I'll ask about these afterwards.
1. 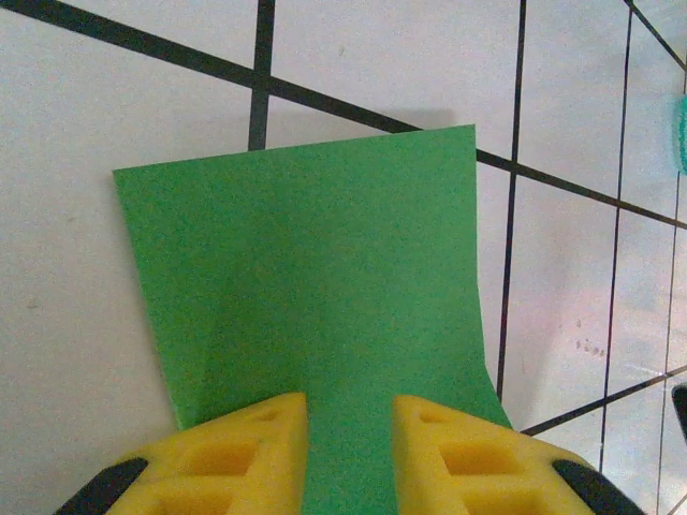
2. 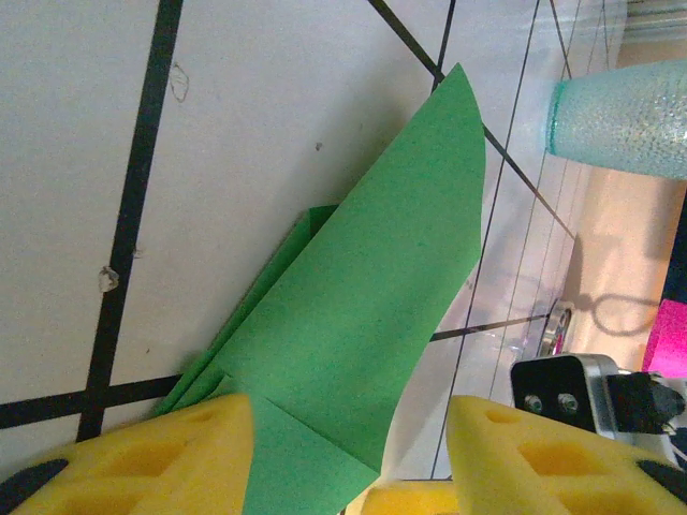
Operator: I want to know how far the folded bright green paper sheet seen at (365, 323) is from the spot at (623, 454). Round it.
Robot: ~7 cm.
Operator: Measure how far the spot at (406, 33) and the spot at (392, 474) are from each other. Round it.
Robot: ~18 cm.
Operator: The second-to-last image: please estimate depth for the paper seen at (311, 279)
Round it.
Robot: ~10 cm.
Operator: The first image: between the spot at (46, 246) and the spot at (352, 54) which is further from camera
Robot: The spot at (352, 54).
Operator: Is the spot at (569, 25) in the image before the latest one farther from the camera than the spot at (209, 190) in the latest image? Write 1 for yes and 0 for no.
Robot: 1
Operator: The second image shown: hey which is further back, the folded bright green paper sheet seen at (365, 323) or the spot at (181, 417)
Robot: The folded bright green paper sheet seen at (365, 323).
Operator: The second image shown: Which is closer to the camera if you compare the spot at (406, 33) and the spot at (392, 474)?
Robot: The spot at (406, 33).
